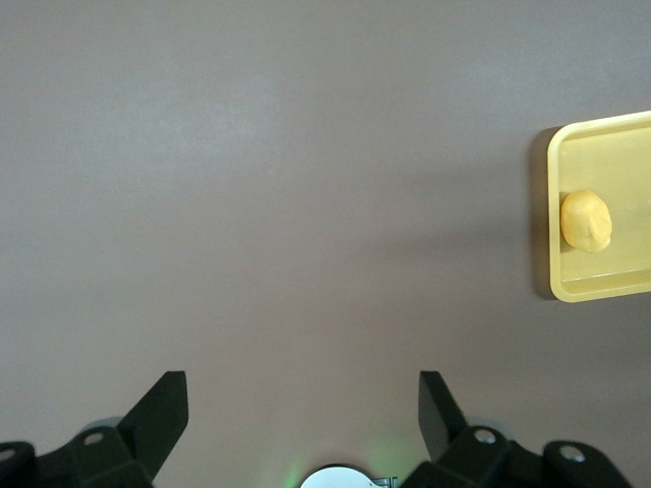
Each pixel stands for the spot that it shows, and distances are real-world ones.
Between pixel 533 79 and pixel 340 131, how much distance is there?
27.4cm

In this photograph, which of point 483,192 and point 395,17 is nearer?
point 395,17

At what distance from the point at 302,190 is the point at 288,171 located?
0.113 feet

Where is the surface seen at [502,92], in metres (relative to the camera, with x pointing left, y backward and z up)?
(-0.241, -0.541, 0.216)

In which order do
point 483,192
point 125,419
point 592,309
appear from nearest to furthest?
point 125,419, point 483,192, point 592,309

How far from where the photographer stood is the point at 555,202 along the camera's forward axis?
22.00 inches

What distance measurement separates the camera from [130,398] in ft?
2.194

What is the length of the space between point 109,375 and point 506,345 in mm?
659

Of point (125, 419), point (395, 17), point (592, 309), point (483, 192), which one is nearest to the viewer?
point (125, 419)

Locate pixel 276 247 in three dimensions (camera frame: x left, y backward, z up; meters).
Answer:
(0.080, -0.601, 0.001)

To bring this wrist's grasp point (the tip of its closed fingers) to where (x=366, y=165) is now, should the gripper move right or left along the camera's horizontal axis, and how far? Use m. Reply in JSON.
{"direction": "right", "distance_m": 0.065}

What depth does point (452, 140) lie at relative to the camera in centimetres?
55.8

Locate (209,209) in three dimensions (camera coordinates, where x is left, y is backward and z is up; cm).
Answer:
(17.9, -58.9, 5.7)

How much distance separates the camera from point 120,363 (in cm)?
65.4

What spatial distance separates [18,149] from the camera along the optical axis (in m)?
0.572

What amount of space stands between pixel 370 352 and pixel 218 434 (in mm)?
307

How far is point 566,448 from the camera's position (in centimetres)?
9.8

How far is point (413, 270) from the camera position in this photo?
0.606 meters

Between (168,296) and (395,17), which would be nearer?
(395,17)

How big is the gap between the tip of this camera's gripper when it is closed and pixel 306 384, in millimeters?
519

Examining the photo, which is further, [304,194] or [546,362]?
[546,362]

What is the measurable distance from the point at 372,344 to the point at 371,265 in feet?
0.432

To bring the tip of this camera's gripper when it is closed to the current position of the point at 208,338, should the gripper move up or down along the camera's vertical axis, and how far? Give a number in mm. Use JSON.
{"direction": "down", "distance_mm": 84}

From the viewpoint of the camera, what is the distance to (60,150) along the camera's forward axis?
0.571 metres

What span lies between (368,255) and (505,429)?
389 millimetres

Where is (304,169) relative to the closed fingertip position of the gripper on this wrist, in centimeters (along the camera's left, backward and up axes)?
(2.4, -40.8, 17.7)

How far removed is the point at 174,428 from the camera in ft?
0.456
